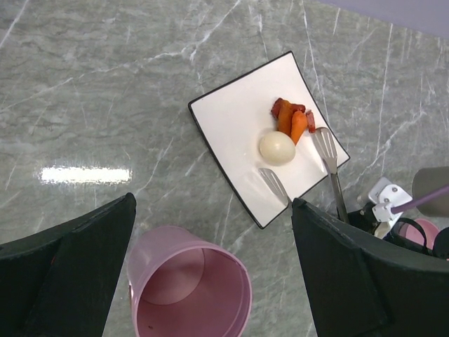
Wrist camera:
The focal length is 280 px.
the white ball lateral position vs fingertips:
right 0.083 meters
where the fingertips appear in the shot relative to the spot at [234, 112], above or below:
below
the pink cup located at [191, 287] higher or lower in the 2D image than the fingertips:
lower
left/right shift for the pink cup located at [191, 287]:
left 0.040 meters
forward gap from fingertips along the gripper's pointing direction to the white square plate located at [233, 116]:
0.251 meters
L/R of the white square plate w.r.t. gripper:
right
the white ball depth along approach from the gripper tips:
0.210 meters
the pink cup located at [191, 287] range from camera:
0.380 meters
